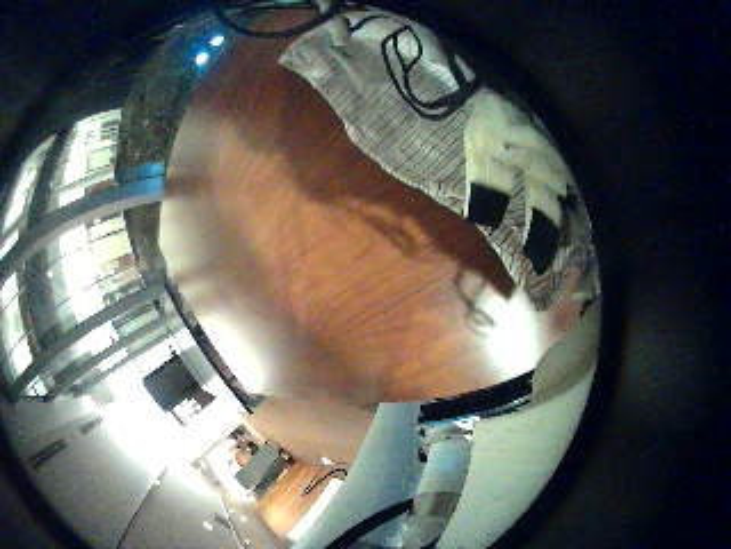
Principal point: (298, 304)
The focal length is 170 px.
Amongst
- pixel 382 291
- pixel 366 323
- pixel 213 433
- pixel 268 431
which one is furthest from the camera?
pixel 213 433

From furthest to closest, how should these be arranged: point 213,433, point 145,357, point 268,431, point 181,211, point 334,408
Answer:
point 213,433
point 268,431
point 145,357
point 334,408
point 181,211

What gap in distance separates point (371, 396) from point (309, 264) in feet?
0.648

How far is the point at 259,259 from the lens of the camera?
0.221 metres

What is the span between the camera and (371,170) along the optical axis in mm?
105

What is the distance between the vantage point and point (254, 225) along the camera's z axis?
19.9 centimetres

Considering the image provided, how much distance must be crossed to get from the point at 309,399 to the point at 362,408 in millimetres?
1417

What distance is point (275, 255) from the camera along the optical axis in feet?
0.661

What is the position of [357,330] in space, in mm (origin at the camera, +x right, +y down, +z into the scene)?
(65, 29, 180)

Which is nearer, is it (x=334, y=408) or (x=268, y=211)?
(x=268, y=211)

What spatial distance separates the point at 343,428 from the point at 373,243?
2.262 meters

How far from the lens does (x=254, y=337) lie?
32.1 cm

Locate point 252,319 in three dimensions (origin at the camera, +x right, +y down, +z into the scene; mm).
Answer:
(-80, 26, 296)

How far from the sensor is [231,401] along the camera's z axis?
0.890 metres

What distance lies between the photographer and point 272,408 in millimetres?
2733

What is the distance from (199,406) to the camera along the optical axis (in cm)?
526.9

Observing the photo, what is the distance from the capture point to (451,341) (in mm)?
121

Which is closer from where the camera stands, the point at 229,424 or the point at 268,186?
the point at 268,186

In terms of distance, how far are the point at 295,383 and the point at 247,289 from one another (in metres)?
0.195

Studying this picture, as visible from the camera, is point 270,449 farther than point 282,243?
Yes

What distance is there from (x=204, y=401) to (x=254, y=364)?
704.3 centimetres

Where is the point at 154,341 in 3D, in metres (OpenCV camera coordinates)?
(-3.396, 0.893, 3.253)

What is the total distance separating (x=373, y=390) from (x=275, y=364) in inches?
7.39
